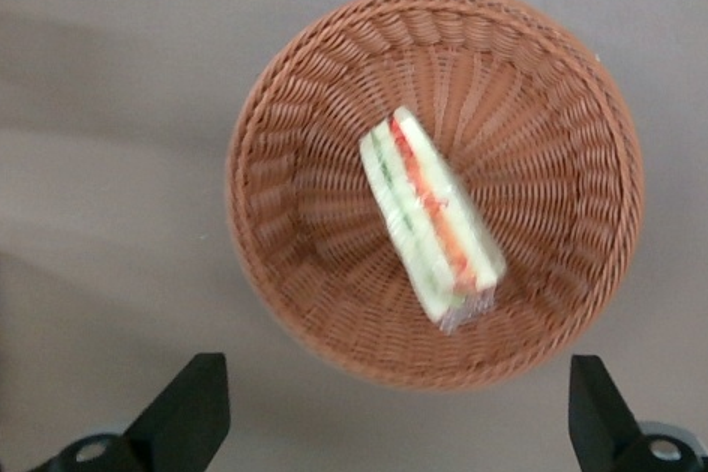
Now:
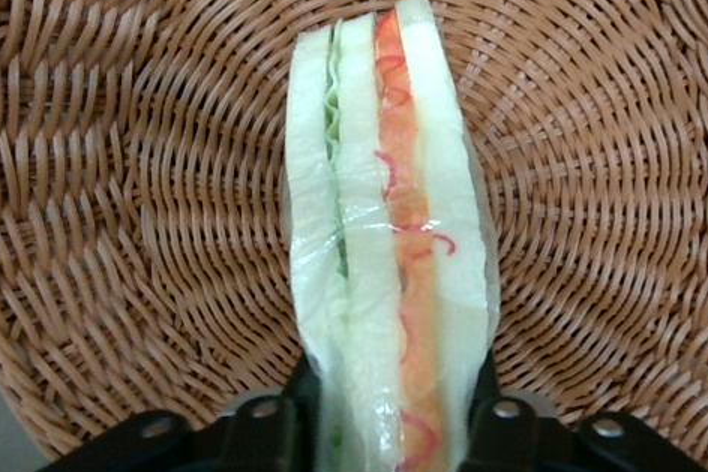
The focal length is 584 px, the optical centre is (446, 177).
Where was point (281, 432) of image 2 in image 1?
on the gripper
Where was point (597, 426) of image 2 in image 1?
on the gripper
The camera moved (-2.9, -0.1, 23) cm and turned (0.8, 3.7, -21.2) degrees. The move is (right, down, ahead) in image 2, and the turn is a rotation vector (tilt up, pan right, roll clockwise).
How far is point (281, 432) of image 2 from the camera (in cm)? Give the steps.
Match in image 1: it moves with the camera, so can't triangulate
Depth by eye ≈ 10.9 cm
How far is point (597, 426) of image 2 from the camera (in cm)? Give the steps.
Match in image 1: it moves with the camera, so can't triangulate
Depth by eye ≈ 10.9 cm
